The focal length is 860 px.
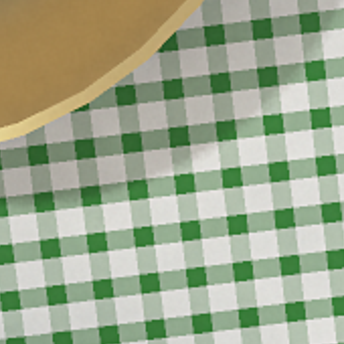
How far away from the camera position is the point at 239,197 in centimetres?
26.0

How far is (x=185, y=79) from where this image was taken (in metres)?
0.260

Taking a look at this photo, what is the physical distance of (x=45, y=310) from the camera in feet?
0.843

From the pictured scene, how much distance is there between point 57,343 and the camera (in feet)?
0.843

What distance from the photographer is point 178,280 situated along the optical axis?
0.259 m
